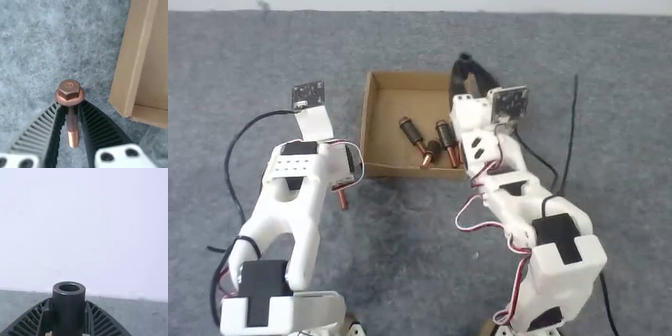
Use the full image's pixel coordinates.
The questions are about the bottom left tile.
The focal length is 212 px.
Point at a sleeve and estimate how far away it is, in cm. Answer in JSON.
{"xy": [69, 318], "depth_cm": 10.8}
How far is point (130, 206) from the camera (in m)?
0.293
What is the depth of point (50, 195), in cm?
31.3
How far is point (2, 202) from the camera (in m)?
0.335
